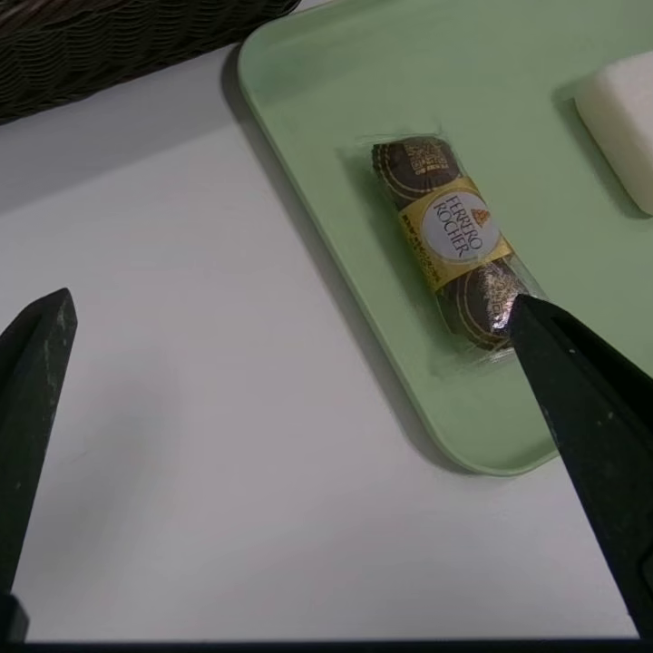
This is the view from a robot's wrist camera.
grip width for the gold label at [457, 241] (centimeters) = 4
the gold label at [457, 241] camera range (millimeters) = 269
